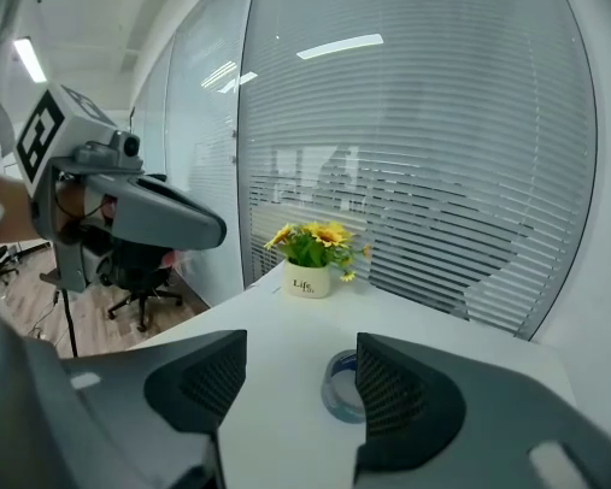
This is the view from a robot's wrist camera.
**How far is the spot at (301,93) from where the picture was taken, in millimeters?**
Roughly 462 millimeters from the viewpoint.

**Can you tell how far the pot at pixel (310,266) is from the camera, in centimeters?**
Depth: 41.1 centimeters.

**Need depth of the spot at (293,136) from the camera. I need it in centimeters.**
Around 52.9 centimeters.

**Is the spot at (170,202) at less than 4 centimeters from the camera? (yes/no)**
No

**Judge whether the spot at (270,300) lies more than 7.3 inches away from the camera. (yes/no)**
Yes

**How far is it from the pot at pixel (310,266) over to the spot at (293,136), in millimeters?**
About 416 millimeters apart.

